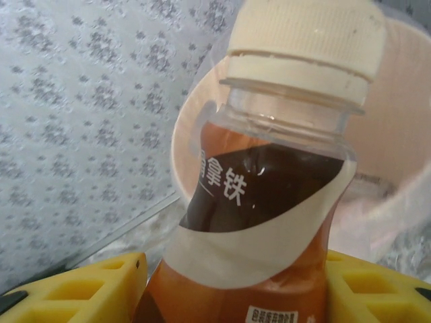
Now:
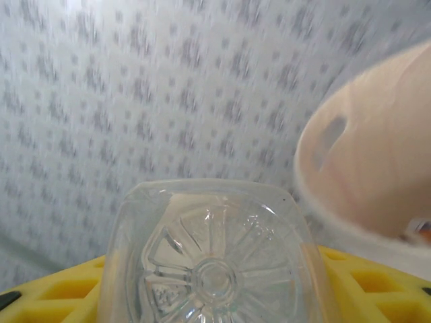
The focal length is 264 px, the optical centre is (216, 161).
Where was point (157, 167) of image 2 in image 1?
[25, 170]
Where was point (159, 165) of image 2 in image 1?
[28, 167]
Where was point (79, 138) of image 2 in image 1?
out of view
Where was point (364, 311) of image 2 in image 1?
on the gripper
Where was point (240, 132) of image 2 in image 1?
[118, 118]
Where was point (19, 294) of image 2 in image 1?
on the gripper
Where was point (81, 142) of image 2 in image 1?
out of view
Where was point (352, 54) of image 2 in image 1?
[216, 32]
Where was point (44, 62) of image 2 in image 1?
out of view
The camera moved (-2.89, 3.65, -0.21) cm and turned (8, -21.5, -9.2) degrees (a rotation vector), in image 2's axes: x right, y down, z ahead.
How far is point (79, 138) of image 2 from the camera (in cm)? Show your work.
Match in image 1: out of view, so can't triangulate
Estimated depth ≈ 55.7 cm
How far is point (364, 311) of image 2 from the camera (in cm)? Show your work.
Match in image 1: it moves with the camera, so can't triangulate
Estimated depth ≈ 5.4 cm
